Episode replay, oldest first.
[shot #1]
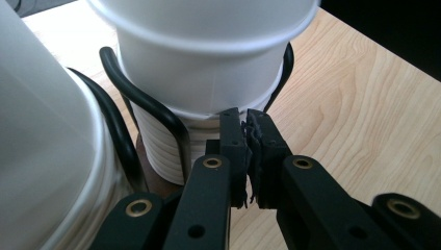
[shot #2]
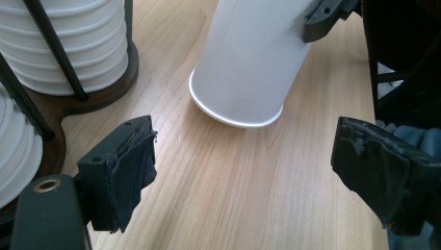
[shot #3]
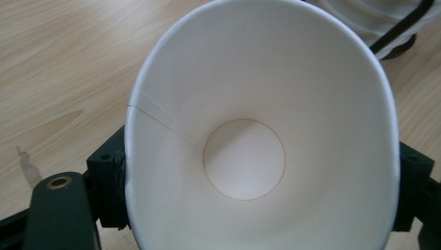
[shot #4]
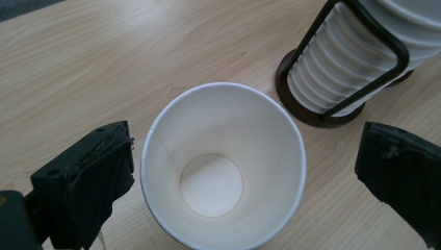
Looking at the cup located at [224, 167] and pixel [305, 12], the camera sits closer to the cup located at [224, 167].
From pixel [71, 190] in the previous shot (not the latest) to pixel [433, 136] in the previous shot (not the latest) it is 305 millimeters.
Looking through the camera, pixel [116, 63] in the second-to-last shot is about 213 millimeters away.
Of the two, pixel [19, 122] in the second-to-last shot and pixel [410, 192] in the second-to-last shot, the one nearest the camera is pixel [410, 192] in the second-to-last shot.
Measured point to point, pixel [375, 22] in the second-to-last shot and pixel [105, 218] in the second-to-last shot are 288 millimeters apart.
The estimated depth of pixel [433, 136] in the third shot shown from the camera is 227 millimeters.
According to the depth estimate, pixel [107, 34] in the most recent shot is 273 millimeters from the camera.
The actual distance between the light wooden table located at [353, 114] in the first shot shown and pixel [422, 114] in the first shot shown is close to 106 millimeters.
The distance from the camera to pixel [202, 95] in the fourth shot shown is 137 millimeters.
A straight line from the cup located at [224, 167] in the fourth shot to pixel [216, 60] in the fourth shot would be 131 millimeters long.
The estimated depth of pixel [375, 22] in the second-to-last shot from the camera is 231 millimeters.
